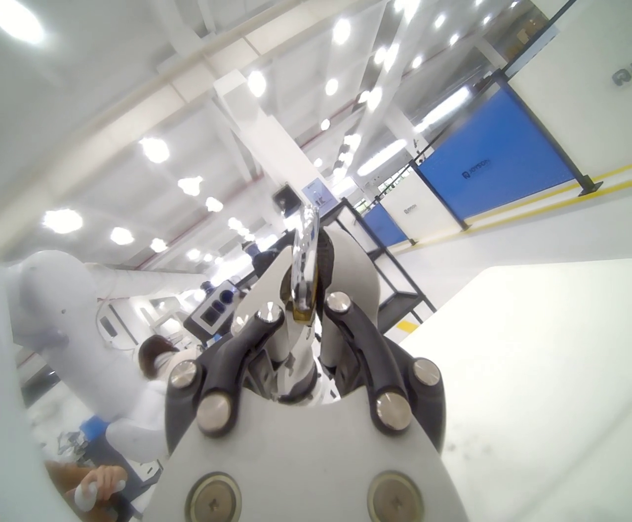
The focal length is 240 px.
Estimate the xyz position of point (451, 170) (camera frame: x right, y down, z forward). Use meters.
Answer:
(1.577, -0.890, 2.578)

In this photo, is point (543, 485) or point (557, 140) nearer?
point (543, 485)

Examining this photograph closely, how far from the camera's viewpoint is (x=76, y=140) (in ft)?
9.254

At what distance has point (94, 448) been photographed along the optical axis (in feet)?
5.923

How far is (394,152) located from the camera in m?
6.144

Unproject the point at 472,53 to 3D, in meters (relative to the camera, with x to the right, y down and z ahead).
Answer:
(4.157, -5.004, 5.584)

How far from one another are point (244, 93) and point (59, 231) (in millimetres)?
3537

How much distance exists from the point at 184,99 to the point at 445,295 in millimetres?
3741

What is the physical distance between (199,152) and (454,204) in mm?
4153

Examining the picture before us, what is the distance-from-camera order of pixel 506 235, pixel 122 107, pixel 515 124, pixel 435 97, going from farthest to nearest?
pixel 435 97
pixel 122 107
pixel 506 235
pixel 515 124

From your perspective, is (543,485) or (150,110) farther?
(150,110)

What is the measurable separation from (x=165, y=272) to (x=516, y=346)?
24.291 ft

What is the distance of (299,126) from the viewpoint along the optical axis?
4.984 meters

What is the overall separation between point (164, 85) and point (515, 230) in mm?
4276

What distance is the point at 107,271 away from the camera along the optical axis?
16.135 ft

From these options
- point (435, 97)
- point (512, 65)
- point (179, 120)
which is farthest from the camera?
point (435, 97)

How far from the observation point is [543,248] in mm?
1516

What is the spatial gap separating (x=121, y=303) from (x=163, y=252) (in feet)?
5.480

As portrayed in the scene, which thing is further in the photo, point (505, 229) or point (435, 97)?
point (435, 97)

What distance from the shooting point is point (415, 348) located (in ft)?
1.792

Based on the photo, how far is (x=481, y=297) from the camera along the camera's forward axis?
53.4 centimetres

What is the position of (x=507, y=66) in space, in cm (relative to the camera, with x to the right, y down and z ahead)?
(146.8, -136.0, 159.8)

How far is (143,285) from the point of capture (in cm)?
579.5
